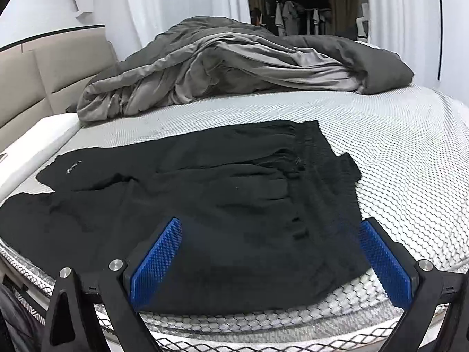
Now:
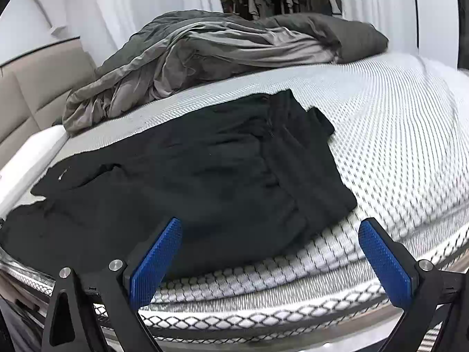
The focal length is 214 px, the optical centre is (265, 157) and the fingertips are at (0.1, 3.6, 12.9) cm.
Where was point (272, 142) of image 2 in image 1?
[300, 182]
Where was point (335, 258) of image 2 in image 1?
[349, 305]
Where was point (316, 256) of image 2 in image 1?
[333, 303]
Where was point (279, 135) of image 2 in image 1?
[309, 176]
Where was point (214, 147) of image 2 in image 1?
[241, 179]
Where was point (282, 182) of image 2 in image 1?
[311, 232]
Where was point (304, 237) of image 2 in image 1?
[327, 291]
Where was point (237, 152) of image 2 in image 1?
[264, 188]
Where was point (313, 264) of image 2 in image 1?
[329, 309]
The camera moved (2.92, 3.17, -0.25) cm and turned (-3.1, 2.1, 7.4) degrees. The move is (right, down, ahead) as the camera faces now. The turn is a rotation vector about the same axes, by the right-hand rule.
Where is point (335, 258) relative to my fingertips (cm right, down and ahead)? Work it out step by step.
Same point in image 1: (349, 305)
Lens distortion: too large to triangulate
Depth by eye: about 15.1 cm
Right of the camera: about 5.6 cm
Down from the camera: about 8.1 cm
From the fingertips = (right, down, depth) - fingertips = (5.6, 8.1, 15.1) - (0.1, 3.6, 12.9) = (5.5, 4.5, 2.2) cm
Is that point where the fingertips would close? no
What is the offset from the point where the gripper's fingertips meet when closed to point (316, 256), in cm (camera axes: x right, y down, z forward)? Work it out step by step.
Same point in image 1: (333, 303)
Lens distortion: too large to triangulate
Depth by eye: about 15.3 cm
Right of the camera: about 4.1 cm
Down from the camera: about 7.9 cm
From the fingertips = (right, down, depth) - fingertips = (4.1, 7.9, 15.3) - (0.1, 3.6, 12.9) = (4.0, 4.3, 2.4) cm
Is that point where the fingertips would close? no
